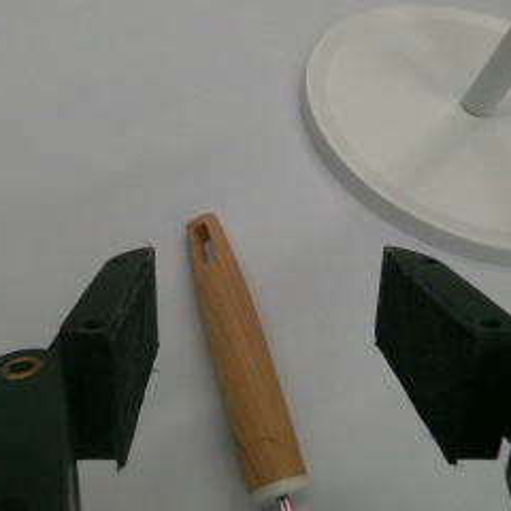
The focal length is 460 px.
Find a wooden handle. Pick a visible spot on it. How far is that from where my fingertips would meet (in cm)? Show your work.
Where the fingertips would meet: pixel (259, 286), depth: about 11.4 cm
Wooden handle: pixel (243, 356), depth: about 17.0 cm
Forward = object depth - fingertip depth = 17.0 - 11.4 = 5.6 cm
Right of the fingertips: about -0.1 cm
Down from the fingertips: about 3.0 cm
Total distance = sqrt(forward^2 + right^2 + down^2) = sqrt(5.6^2 + (-0.1)^2 + 3.0^2) = 6.4 cm
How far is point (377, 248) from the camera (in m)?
0.227
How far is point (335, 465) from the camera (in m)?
0.174
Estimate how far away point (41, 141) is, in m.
0.248
